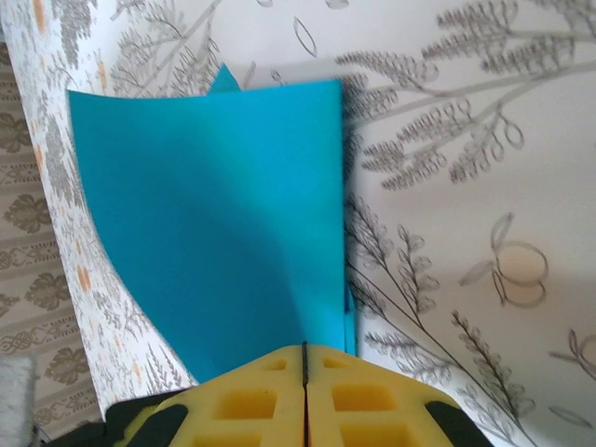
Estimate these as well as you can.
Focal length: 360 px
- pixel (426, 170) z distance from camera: 3 inches
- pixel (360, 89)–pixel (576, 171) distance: 2 inches
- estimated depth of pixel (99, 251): 14 inches
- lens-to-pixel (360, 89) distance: 4 inches
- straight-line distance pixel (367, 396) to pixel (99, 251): 14 inches
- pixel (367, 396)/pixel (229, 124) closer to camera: pixel (367, 396)
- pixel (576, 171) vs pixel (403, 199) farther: pixel (403, 199)
